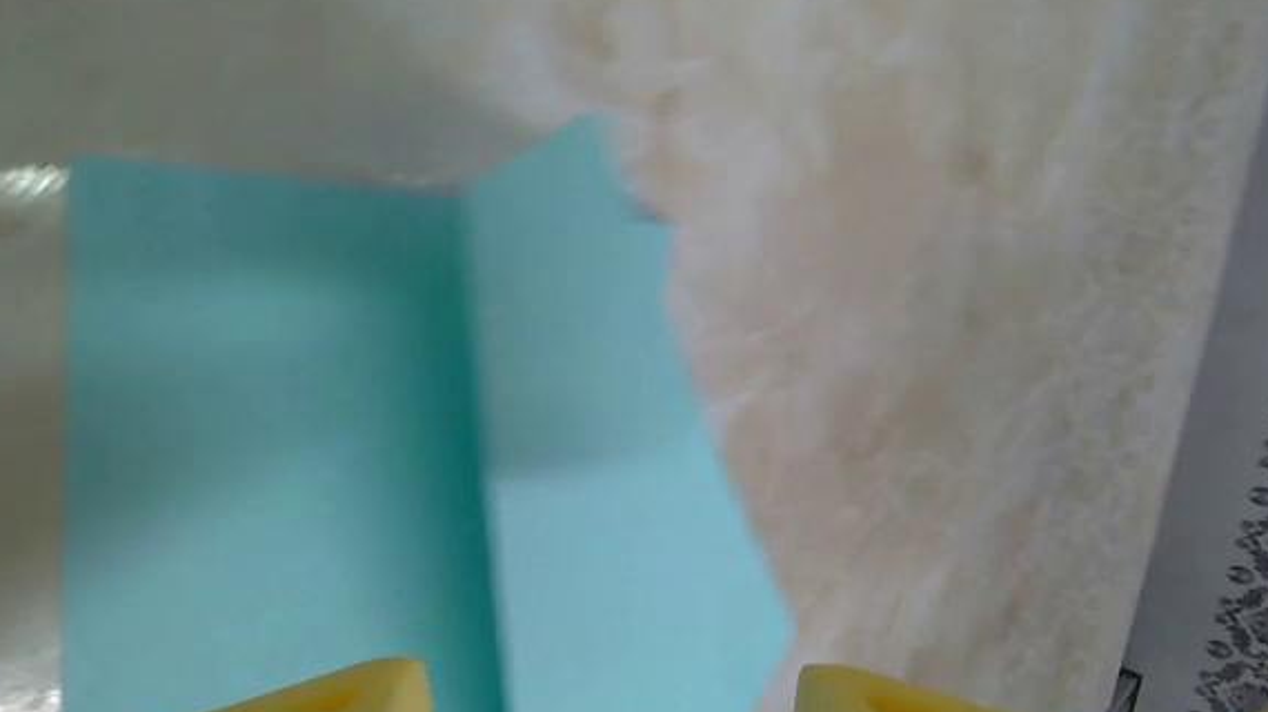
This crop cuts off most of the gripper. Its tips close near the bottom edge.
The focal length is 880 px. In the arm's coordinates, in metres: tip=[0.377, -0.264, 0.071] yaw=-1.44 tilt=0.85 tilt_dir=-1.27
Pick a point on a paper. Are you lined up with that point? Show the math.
Paper: at (281, 475)
Spot straight below the gripper: (355, 546)
Error right in the picture ≈ -0.009 m
Error up in the picture ≈ 0.014 m
Picture right, in the arm's axes = (cos(yaw), sin(yaw)) = (cos(-1.44), sin(-1.44)) = (0.130, -0.991)
Picture up, in the arm's axes = (-sin(yaw), cos(yaw)) = (0.991, 0.130)
Move = error right · picture right + error up · picture up = -0.009 · (0.130, -0.991) + 0.014 · (0.991, 0.130) = (0.013, 0.011) m
Target = tip + move = (0.377, -0.264) + (0.013, 0.011) = (0.390, -0.253) m
Length of the move = √(0.013² + 0.011²) = 0.017 m
Lined up (within 0.02 m)? 0.017 < 0.02, so yes
